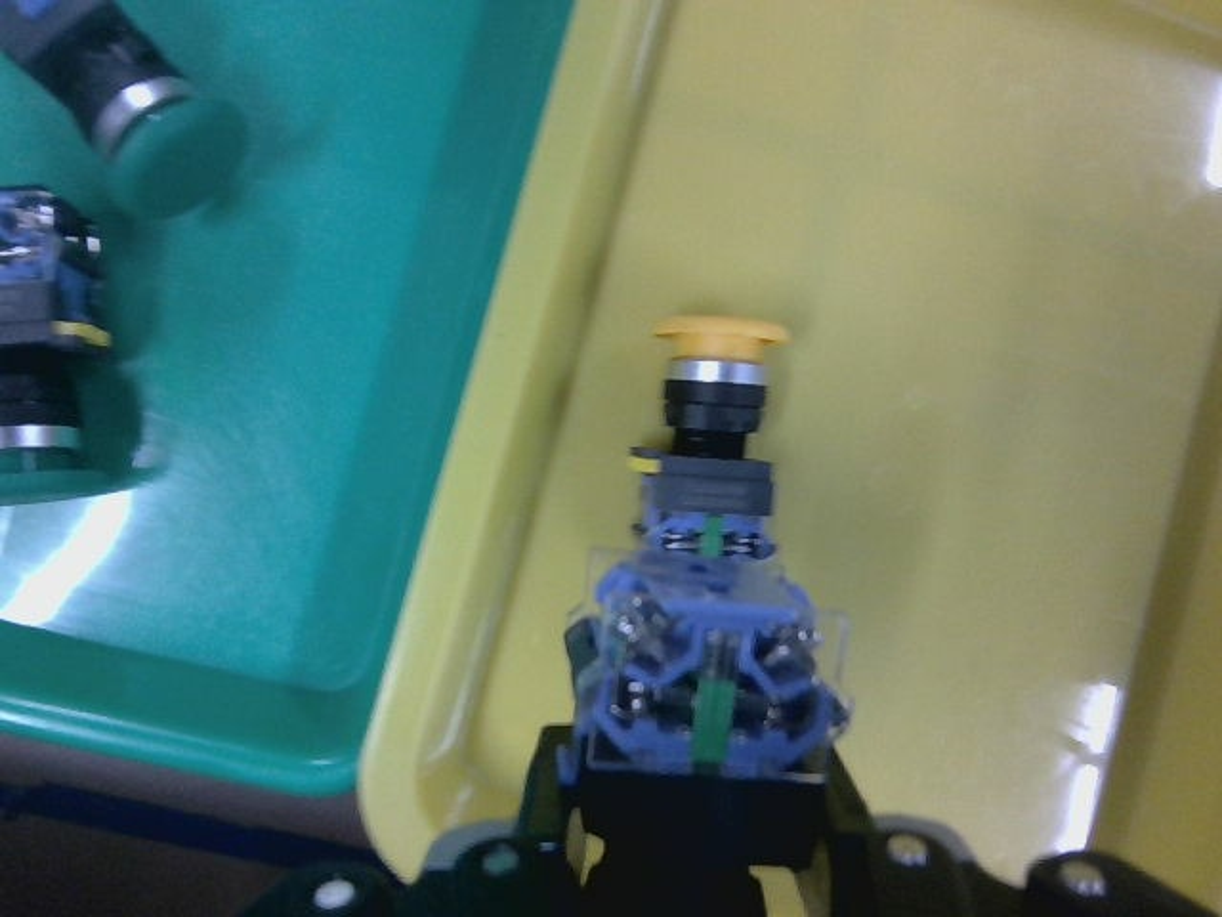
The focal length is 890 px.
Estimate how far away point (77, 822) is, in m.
0.244
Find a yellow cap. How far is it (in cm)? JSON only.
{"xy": [701, 335], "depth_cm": 24.4}
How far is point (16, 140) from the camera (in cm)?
24.5
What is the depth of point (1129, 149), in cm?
28.1
